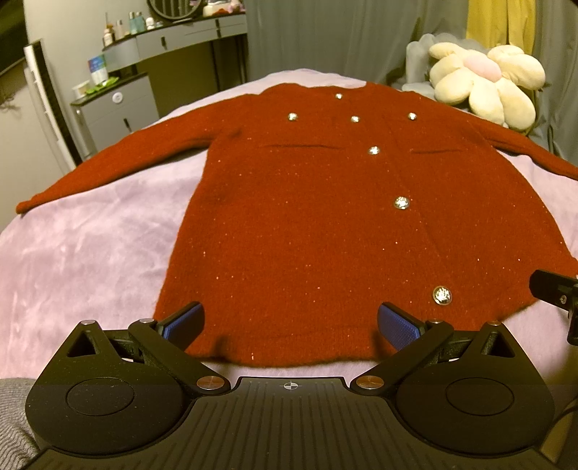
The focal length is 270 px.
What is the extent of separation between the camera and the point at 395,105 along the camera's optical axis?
452 mm

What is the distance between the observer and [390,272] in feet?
0.682

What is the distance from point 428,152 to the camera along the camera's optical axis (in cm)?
34.3

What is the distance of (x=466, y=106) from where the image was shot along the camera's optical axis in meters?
0.730

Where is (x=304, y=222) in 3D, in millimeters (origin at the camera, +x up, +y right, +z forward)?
(15, 14, 253)

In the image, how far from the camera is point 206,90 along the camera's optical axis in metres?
1.839

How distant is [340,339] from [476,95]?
0.963 meters

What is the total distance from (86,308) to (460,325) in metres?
0.320

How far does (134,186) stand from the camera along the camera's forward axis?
0.313m

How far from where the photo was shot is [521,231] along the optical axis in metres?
0.232

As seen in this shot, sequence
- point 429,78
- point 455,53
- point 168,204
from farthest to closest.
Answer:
point 429,78, point 455,53, point 168,204

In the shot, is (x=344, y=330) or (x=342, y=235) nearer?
(x=344, y=330)

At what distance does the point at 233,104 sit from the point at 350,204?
1.154ft

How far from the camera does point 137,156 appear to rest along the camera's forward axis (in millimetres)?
367

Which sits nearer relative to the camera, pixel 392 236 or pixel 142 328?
pixel 142 328

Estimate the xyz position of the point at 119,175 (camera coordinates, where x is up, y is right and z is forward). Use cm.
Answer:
(9.5, -25.7, 34.3)

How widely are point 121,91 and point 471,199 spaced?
1.475m

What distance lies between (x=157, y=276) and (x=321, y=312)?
0.148 m

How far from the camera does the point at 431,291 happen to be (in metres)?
0.189

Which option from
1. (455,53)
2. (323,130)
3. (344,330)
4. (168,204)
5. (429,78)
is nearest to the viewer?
(344,330)

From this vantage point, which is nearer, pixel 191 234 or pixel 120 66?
pixel 191 234

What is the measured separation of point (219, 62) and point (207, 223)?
2081 mm

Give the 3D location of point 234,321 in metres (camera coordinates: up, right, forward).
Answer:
(-0.061, -0.041, 0.191)
